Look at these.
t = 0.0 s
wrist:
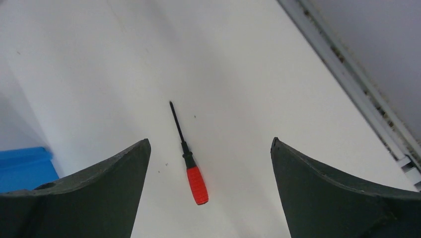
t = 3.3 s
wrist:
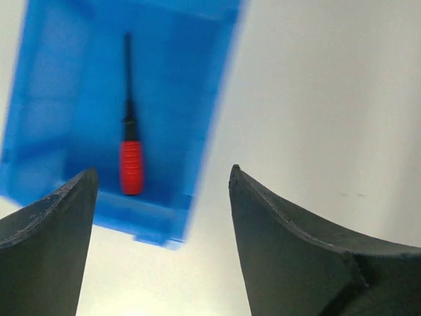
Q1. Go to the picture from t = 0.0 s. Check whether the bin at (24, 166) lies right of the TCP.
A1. no

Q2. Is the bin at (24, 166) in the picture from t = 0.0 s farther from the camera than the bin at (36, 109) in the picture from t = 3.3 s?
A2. yes

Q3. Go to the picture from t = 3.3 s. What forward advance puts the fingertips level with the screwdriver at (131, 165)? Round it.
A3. 10 cm

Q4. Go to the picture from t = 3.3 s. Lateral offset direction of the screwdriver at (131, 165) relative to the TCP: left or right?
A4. left

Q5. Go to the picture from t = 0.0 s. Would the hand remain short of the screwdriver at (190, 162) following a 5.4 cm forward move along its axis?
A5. yes

